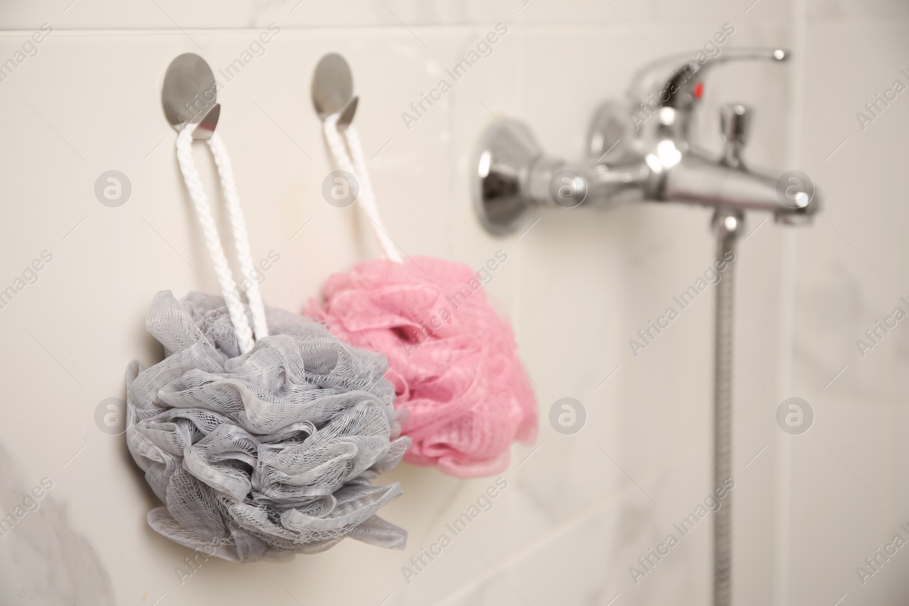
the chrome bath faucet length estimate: 20.0cm.
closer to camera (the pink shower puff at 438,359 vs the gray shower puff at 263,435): The gray shower puff.
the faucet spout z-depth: 66.5cm.
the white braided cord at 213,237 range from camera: 43.7cm.
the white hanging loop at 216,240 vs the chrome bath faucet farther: The chrome bath faucet.
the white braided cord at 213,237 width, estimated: 0.5cm.
